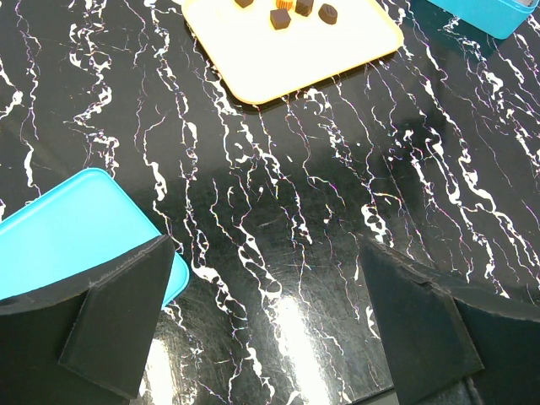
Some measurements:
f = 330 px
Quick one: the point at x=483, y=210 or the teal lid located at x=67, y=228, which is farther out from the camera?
The point at x=483, y=210.
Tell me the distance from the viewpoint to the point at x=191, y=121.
43.5 centimetres.
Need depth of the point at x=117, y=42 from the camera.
46.6 centimetres.
